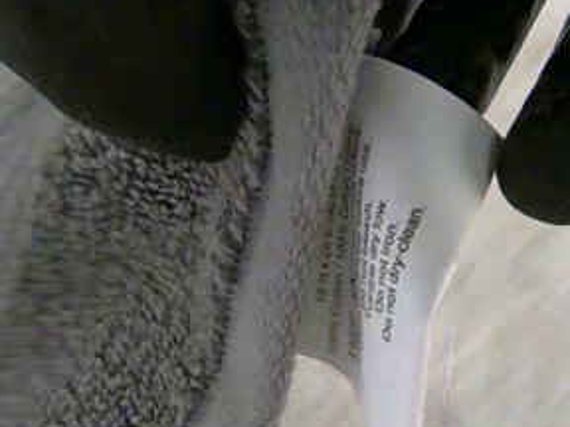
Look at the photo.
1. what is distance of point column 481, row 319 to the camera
About 20.0 inches
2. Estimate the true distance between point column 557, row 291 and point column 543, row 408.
About 3.0 inches
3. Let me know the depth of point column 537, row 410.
About 19.4 inches
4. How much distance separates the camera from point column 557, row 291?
About 20.1 inches
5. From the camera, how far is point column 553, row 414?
About 19.3 inches
